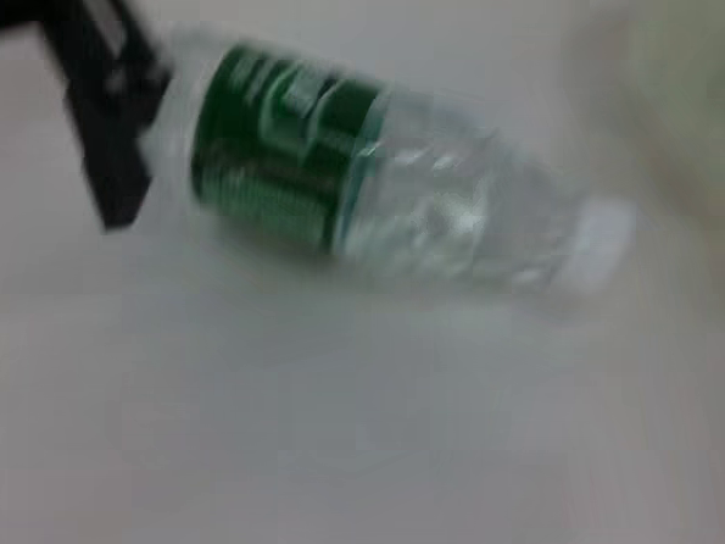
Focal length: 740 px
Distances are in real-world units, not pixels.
point <685, 105> to point <631, 78> dist: 3 cm
distance camera to point <631, 78>: 34 cm
range offset point <612, 51> behind point <614, 321>: 7 cm
point <467, 38> / point <612, 51> distance: 7 cm
